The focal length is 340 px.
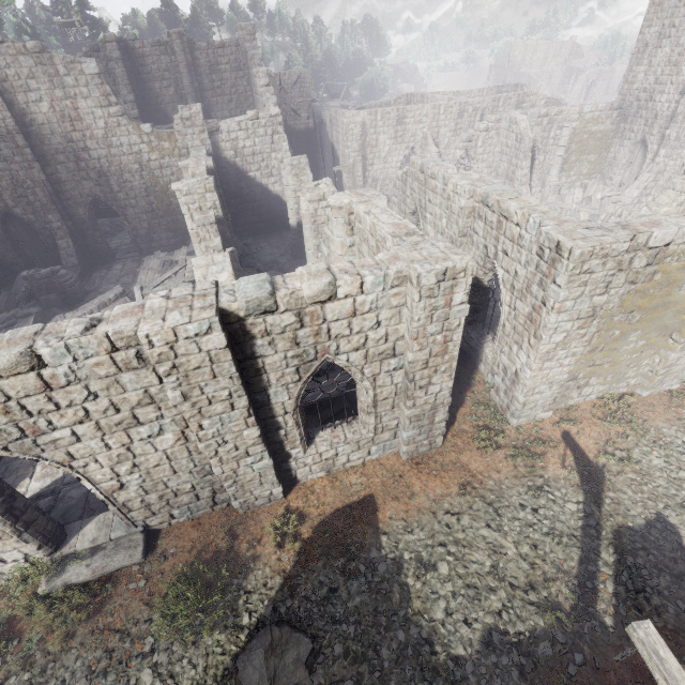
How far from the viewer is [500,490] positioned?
945 cm

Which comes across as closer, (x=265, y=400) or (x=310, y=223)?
(x=265, y=400)

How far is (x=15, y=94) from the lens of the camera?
17562 mm

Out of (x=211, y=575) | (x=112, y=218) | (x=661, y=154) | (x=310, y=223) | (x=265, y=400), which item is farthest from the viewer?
(x=112, y=218)

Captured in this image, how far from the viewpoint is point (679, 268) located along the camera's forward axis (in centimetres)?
856

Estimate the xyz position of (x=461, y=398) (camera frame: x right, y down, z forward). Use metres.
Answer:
(4.26, 2.01, 12.23)

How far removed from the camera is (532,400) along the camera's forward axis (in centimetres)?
1038

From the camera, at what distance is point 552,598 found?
7441 millimetres

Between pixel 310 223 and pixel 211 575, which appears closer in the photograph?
pixel 211 575

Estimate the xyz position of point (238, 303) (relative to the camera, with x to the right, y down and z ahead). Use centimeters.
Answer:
(-188, -71, 618)

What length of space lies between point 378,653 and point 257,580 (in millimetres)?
3119

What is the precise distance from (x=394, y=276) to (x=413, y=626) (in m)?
7.38

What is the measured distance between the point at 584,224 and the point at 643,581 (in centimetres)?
814

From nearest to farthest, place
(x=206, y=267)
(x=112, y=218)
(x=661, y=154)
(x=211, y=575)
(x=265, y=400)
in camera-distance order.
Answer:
(x=265, y=400), (x=211, y=575), (x=206, y=267), (x=661, y=154), (x=112, y=218)

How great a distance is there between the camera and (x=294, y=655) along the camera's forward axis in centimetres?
698

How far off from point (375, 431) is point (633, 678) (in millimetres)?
6709

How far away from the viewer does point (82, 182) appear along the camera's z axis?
20.5 m

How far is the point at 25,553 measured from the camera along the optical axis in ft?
27.5

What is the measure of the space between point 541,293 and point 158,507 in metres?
11.3

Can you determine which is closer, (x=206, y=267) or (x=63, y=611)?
(x=63, y=611)

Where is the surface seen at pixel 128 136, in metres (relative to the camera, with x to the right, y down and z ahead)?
(-12.39, -11.96, 19.88)

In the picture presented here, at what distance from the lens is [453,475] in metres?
9.94

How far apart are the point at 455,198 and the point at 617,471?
9.68 m
